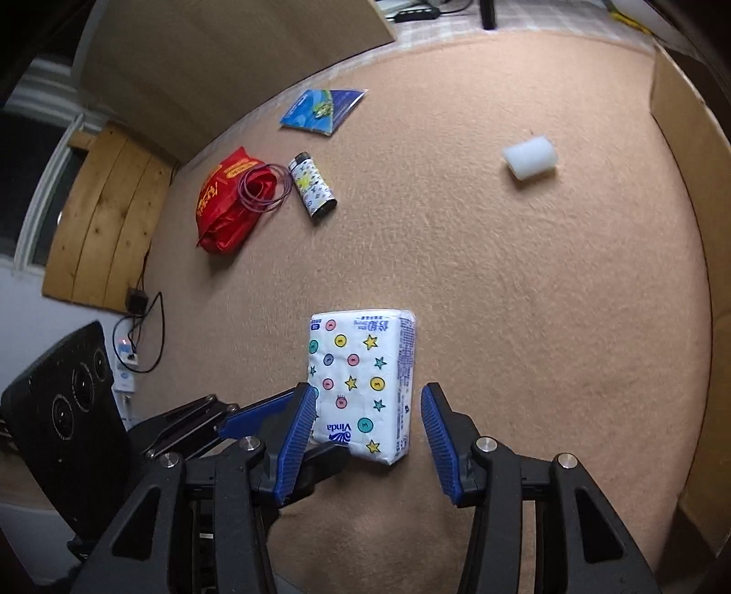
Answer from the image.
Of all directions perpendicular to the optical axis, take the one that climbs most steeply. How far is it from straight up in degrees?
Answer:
56 degrees.
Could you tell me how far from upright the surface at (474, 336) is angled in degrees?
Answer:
90 degrees.
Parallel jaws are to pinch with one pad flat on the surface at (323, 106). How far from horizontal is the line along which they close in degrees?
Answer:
89 degrees.
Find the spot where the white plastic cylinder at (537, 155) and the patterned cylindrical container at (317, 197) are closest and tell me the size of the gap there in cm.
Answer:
11.8 centimeters.
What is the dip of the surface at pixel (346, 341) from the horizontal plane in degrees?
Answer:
2 degrees.
